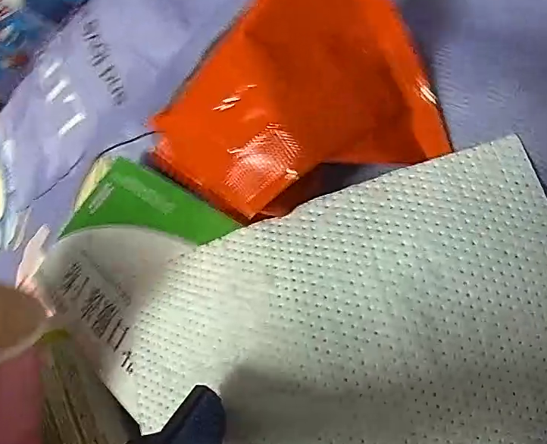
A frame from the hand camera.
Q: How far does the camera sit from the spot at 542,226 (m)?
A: 0.105 meters
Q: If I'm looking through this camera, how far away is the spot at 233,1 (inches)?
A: 8.8 inches
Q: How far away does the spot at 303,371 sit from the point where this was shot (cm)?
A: 11.1 centimeters
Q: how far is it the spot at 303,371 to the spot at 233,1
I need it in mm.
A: 191 millimeters
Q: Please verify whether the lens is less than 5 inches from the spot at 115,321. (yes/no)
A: no
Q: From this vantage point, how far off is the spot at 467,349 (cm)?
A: 9.9 centimeters
